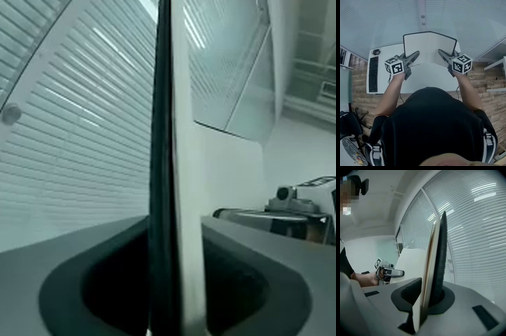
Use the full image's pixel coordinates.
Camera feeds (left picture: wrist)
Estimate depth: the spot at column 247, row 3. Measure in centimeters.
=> 95.5 centimeters.
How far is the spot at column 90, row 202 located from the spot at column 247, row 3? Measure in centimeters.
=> 132.8 centimeters.
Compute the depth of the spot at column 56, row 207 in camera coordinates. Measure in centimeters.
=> 60.6 centimeters.
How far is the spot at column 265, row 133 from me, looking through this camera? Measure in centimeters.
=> 297.3 centimeters.
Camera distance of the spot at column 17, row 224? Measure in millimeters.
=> 519 millimeters.
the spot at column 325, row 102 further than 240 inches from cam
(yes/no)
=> No.
